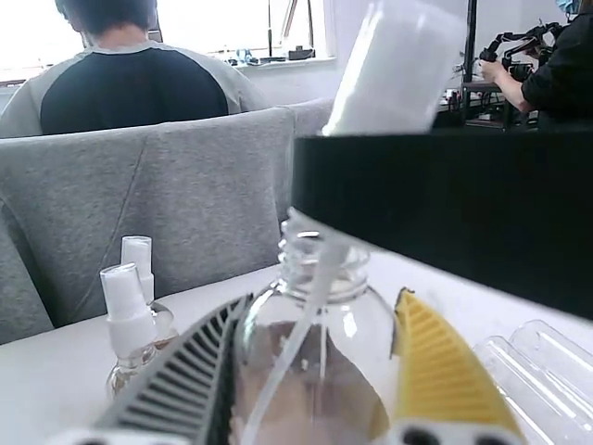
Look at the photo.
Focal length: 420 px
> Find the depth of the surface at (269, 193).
Roughly 561 millimetres.
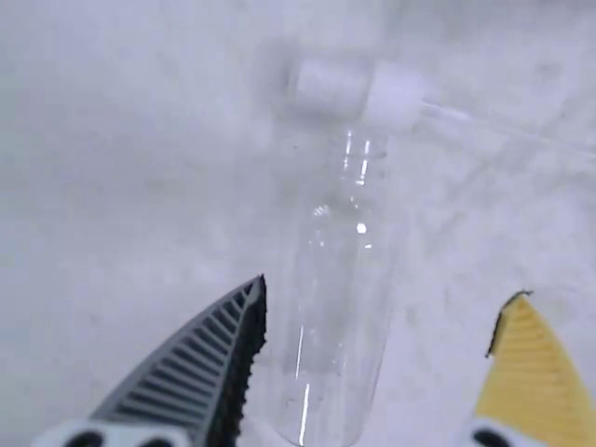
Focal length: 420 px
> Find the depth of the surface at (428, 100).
Roughly 152 millimetres.
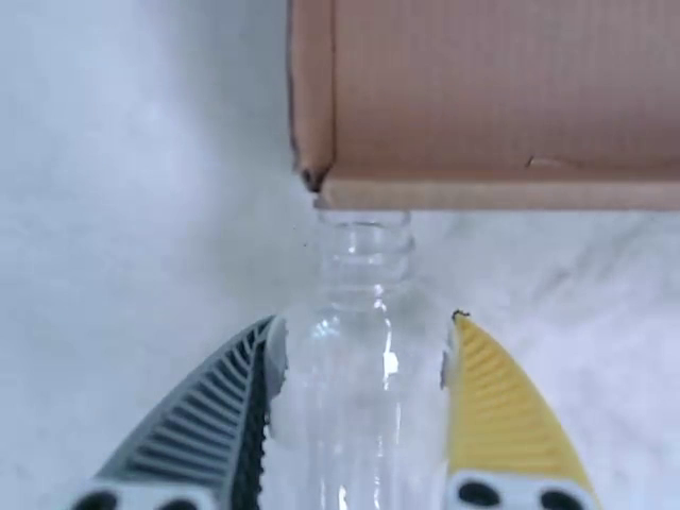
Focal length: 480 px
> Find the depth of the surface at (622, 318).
Roughly 136 millimetres.
